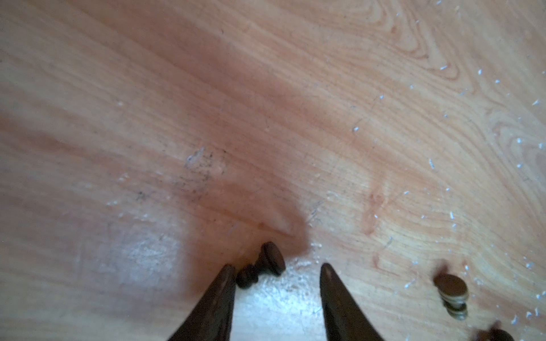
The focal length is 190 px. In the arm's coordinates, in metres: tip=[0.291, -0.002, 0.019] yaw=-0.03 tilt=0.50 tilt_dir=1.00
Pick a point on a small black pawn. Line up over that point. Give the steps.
Small black pawn: pixel (271, 258)
Spot straight below the gripper: (276, 273)
Gap right in the picture: about -0.002 m
Gap up in the picture: about 0.008 m
Picture right, in the arm's axes = (cos(yaw), sin(yaw)) = (cos(-0.03), sin(-0.03)) = (1.000, -0.030)
Picture up, in the arm's axes = (-sin(yaw), cos(yaw)) = (0.030, 1.000)
Move = gap right * picture right + gap up * picture up = -0.002 * (1.000, -0.030) + 0.008 * (0.030, 1.000) = (-0.002, 0.008) m
New position = tip + move = (0.291, -0.002) + (-0.002, 0.008) = (0.289, 0.006) m
Distance to move = sqrt((-0.002)^2 + 0.008^2) = 0.008 m
Lined up to begin with (within 0.02 m)? 0.008 < 0.02, so yes
